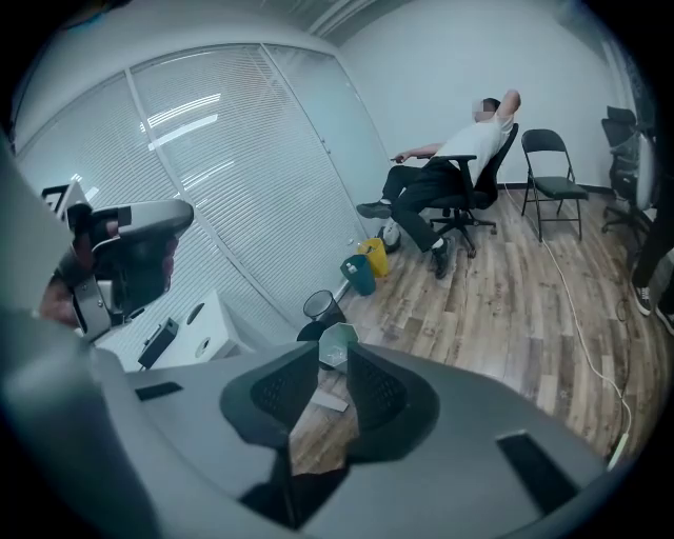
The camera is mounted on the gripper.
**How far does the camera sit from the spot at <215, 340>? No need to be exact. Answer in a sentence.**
It's 28 cm away.

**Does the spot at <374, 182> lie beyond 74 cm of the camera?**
yes

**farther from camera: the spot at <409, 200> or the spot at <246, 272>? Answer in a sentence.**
It would be the spot at <409, 200>.

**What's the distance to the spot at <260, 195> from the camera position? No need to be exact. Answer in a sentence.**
I'd say 84 cm.

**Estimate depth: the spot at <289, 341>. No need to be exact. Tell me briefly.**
Looks like 103 cm.

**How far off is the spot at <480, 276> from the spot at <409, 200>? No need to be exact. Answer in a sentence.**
The distance is about 70 cm.

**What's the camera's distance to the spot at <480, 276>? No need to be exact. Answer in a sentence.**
That's 82 cm.

